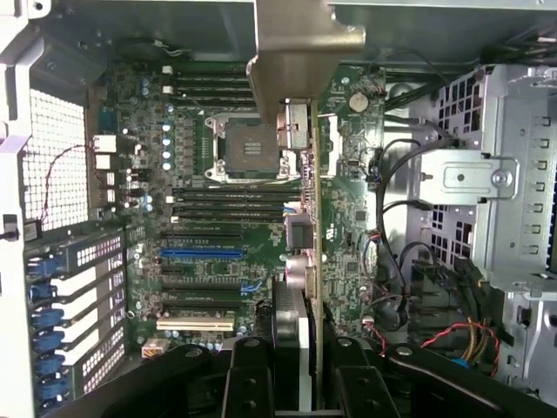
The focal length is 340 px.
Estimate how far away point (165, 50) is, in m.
0.34
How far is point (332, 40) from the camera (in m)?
0.08
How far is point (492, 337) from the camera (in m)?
0.30
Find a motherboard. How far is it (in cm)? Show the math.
Position in the image: (207, 192)
Opposite edges: (105, 207), (374, 214)
Size in the image = sqrt((374 - 105)**2 + (214 - 207)**2) = 269 px
Physical size ~ 29.5 cm
Depth = focal length * physical size / size in the image = 340 * 29.5 / 269 = 37.3 cm
